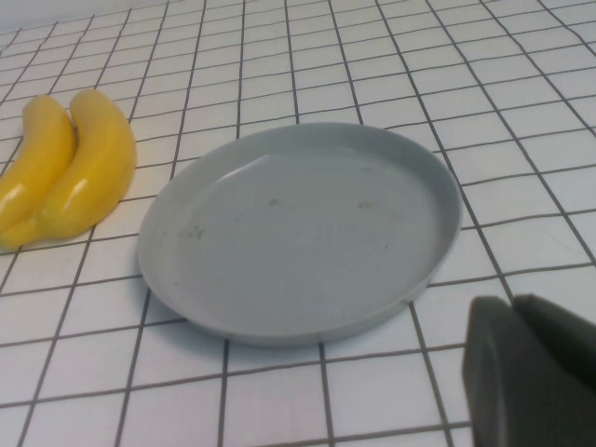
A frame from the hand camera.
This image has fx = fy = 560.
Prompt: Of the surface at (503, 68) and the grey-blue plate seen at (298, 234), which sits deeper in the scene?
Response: The surface at (503, 68)

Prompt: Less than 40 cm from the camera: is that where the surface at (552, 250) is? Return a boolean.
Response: True

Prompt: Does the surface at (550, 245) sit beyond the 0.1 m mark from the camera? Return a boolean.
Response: True

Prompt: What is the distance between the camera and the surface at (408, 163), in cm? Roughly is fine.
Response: About 38 cm

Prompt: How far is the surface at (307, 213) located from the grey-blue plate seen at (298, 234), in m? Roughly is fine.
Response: About 0.02 m

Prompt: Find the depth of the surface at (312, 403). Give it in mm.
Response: About 264 mm

